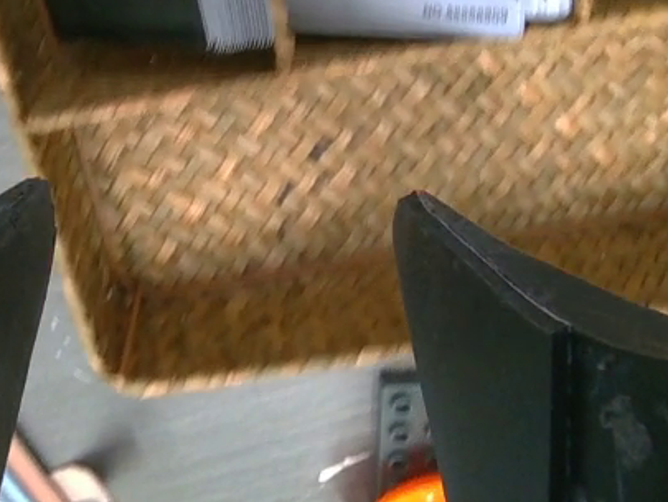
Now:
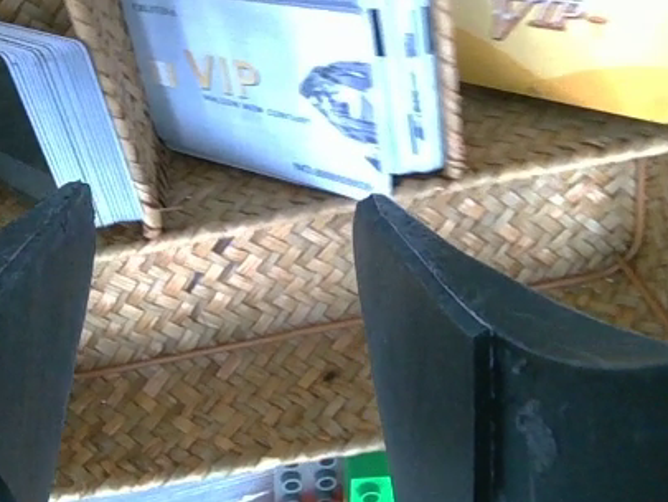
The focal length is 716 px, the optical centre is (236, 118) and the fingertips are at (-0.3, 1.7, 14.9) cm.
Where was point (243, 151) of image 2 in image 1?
[367, 8]
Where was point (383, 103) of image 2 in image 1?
out of view
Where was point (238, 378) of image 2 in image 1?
[325, 296]
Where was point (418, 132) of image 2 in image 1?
out of view
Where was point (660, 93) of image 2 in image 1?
out of view
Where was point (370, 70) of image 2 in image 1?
out of view
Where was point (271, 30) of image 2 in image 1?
out of view
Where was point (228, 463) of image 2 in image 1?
[325, 356]
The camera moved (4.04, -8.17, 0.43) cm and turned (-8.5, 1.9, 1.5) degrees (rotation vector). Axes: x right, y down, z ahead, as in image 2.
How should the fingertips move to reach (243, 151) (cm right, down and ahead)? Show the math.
Match in image 1: (367, 8)
Lens distortion: small
Corrected for the turn = (367, 8) rotated by (8.5, -1.9, -1.5) degrees = (342, -106)
Shift in y = -106 − 151 = -257 px
Pixels from centre = -106 − 118 = -224 px
Depth = (focal length × move down − pixels from centre × move ahead) ÷ shift = (716 × (-8.17) − (-224) × 0.43) ÷ (-257) = (-5849.72 − (-96.32)) ÷ (-257) = -5753.4 ÷ (-257) = 22.4 cm
Right of the camera = (x − centre x) × depth ÷ focal length = (243 − 236) × 22.4 ÷ 716 = 0.2 cm
Down from the camera = (y − centre y) × depth ÷ focal length = (151 − 118) × 22.4 ÷ 716 = 1.0 cm
From the fingertips = (right, down, depth) − fingertips = (0.2, 1.0, 22.4) − (-0.3, 1.7, 14.9) = (0.5, -0.7, 7.5) cm
If I closed now, would that point be between the fingertips? no
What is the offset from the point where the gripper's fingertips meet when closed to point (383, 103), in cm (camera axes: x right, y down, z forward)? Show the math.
Match in image 1: out of view, so can't triangulate
Depth ≈ 18.0 cm
Right of the camera = (x − centre x) × depth ÷ focal length = (383 − 236) × 18.0 ÷ 716 = 3.7 cm
Down from the camera = (y − centre y) × depth ÷ focal length = (103 − 118) × 18.0 ÷ 716 = -0.4 cm
From the fingertips = (right, down, depth) − fingertips = (3.7, -0.4, 18.0) − (-0.3, 1.7, 14.9) = (4.0, -2.1, 3.1) cm
If I closed now, would that point be between the fingertips? no
